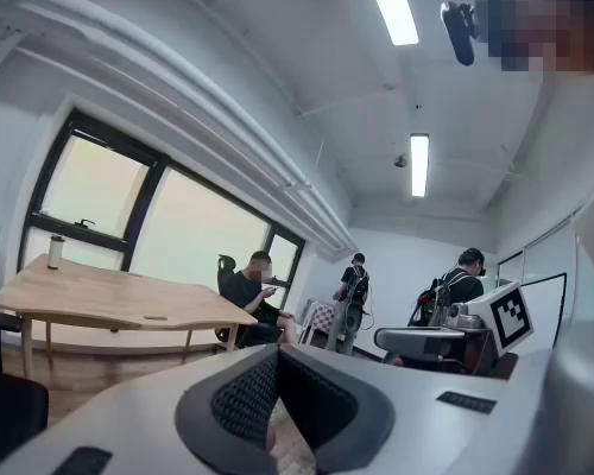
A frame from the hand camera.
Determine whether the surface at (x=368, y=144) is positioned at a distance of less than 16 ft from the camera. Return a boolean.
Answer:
True
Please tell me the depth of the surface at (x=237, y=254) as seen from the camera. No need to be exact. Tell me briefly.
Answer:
7 ft from the camera.
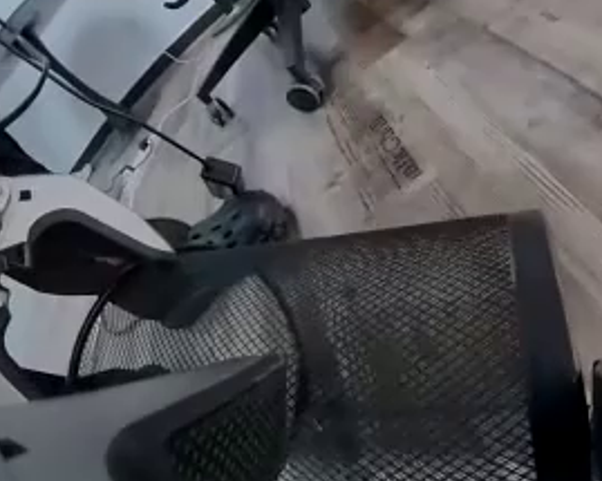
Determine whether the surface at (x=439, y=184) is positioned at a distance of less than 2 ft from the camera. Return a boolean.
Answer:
True
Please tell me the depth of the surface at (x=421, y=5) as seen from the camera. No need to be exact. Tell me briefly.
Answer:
2 ft from the camera.
